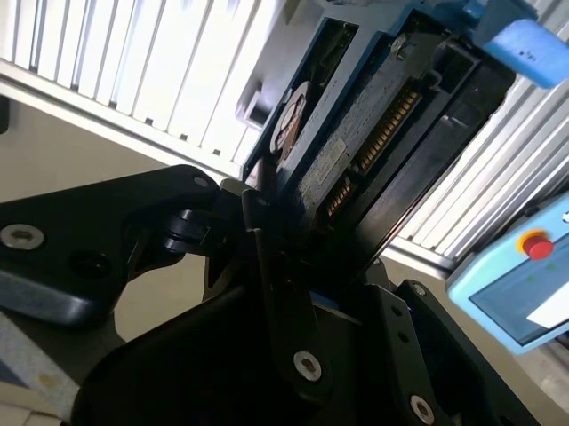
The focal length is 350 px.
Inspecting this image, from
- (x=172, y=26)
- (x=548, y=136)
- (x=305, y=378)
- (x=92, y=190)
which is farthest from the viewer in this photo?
(x=548, y=136)

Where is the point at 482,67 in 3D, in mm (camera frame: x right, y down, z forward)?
(49, -35, 86)

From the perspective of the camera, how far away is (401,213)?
0.331 feet

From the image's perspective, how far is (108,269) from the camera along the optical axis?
0.231ft

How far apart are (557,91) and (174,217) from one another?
0.44m

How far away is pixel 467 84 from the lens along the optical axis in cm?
8.7

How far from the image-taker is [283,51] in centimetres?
34.1

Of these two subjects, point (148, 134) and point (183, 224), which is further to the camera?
point (148, 134)

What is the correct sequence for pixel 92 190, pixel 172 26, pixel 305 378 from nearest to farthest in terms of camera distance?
pixel 305 378 < pixel 92 190 < pixel 172 26

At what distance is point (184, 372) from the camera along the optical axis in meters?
0.06

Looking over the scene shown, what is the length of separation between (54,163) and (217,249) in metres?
1.43

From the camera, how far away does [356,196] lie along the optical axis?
107mm

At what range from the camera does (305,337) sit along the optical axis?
0.241ft

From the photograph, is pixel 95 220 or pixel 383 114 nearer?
pixel 95 220

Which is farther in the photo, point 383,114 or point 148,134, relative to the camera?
point 148,134

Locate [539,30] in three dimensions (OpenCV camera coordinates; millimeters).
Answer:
(56, -40, 77)

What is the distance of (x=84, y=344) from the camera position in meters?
0.06

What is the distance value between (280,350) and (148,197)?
5.3 centimetres

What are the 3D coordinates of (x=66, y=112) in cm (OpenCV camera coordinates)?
(-23.6, -10.8, 38.1)

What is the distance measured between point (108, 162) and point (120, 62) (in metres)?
1.02

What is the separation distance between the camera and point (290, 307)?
0.08m

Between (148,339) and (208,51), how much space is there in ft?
1.13

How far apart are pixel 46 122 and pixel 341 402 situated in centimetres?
143.5
